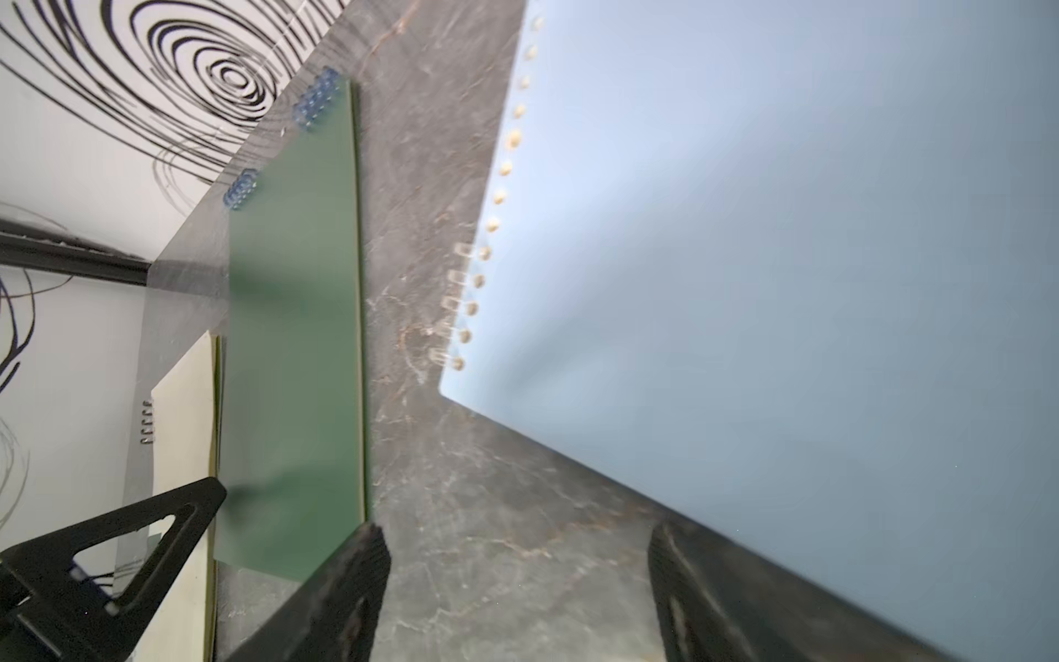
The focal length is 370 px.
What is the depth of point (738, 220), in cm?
9.5
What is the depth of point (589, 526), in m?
0.109
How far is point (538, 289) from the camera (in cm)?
12.8
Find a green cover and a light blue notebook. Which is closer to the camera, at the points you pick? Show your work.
Green cover: at (292, 426), depth: about 22.1 cm
Light blue notebook: at (763, 265), depth: about 9.1 cm
Depths: 9.1 < 22.1
Closer to the camera: light blue notebook
